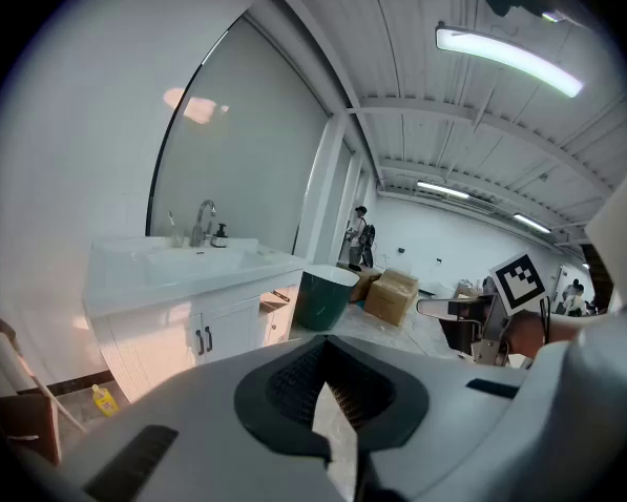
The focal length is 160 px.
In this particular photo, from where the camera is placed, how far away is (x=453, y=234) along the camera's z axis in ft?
12.355

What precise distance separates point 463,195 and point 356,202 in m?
2.594

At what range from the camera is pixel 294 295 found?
3.361 feet

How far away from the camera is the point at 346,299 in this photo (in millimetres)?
1464

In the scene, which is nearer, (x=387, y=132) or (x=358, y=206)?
(x=387, y=132)

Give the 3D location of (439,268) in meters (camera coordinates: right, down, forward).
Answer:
(3.800, 0.516, 3.961)

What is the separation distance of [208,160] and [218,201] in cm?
28.5

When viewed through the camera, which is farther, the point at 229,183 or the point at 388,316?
the point at 388,316

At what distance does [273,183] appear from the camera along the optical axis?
1423 millimetres

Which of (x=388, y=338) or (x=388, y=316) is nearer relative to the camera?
(x=388, y=338)

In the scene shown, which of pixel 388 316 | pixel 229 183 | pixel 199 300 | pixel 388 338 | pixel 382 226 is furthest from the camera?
pixel 382 226

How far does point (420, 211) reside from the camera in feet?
13.574

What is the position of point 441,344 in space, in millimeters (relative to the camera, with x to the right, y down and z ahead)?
(1714, 1275, 1560)

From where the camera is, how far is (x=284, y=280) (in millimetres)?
873

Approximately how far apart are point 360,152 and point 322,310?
294.6 cm

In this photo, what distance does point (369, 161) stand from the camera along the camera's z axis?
3208mm

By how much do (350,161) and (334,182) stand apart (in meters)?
0.806

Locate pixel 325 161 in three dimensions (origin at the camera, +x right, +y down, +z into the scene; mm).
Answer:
(139, -1165, 1891)

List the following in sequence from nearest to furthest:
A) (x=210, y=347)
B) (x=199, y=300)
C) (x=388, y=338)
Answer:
(x=199, y=300)
(x=210, y=347)
(x=388, y=338)

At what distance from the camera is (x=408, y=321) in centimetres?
210.2

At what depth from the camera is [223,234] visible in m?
0.893

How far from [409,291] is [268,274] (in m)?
2.175

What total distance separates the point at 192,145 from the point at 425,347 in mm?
2906
